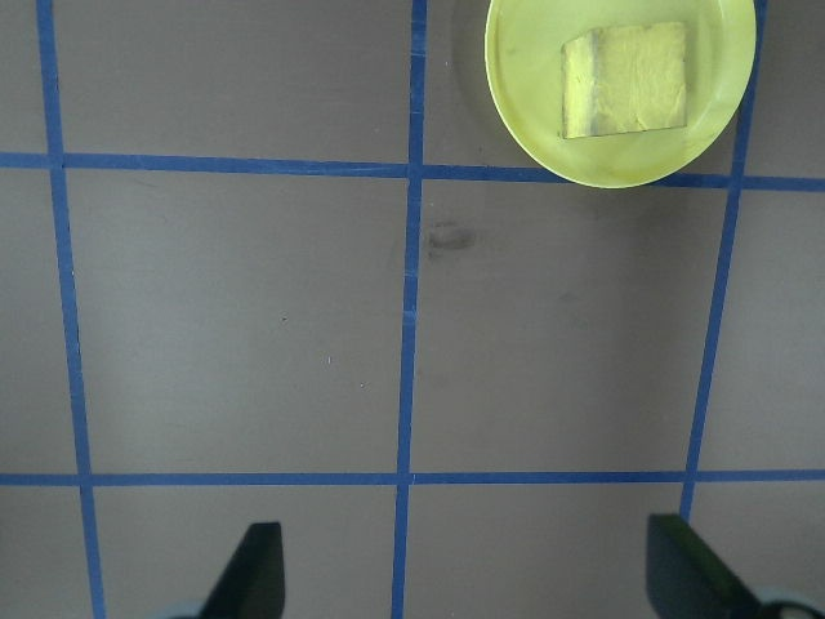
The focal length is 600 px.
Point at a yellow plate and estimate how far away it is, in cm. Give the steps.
Pixel: (529, 31)
Endpoints: (493, 94), (743, 94)
Apparent size = 743 - 493 = 250 px
Physical size ~ 17.3 cm
Depth = focal length * physical size / apparent size = 600 * 17.3 / 250 = 41.5 cm
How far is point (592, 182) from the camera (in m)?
0.41
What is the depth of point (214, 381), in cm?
44.7
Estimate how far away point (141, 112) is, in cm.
39.9
